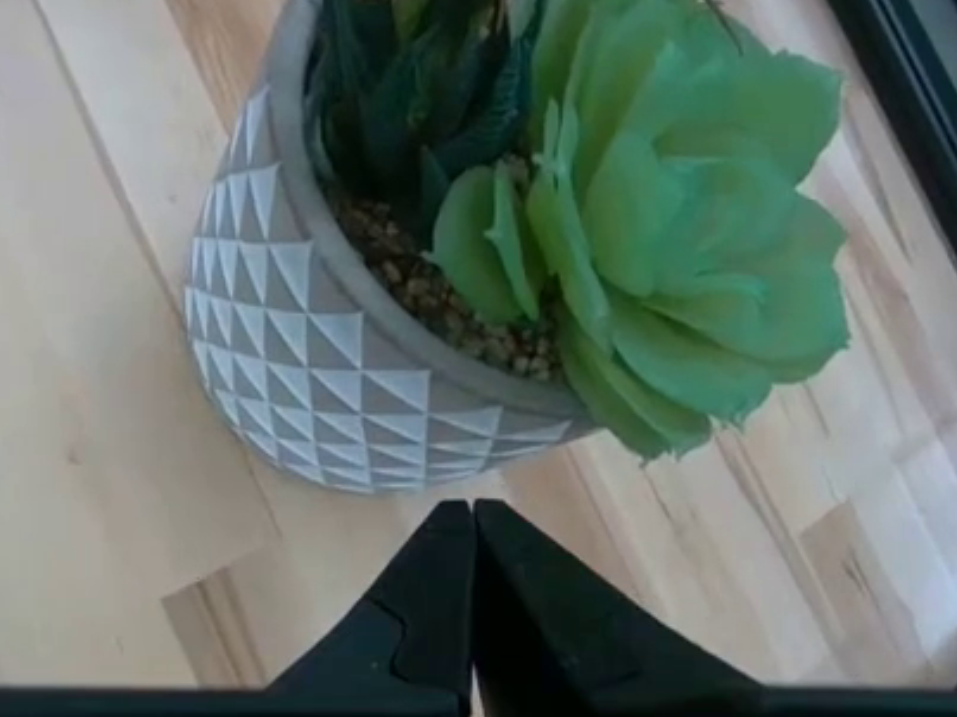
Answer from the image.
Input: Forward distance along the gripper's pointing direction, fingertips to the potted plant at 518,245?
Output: Roughly 0.039 metres.
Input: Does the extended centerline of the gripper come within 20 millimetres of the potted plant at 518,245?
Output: No.
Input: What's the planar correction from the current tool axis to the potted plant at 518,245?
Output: Right: 0.010 metres / up: 0.034 metres.
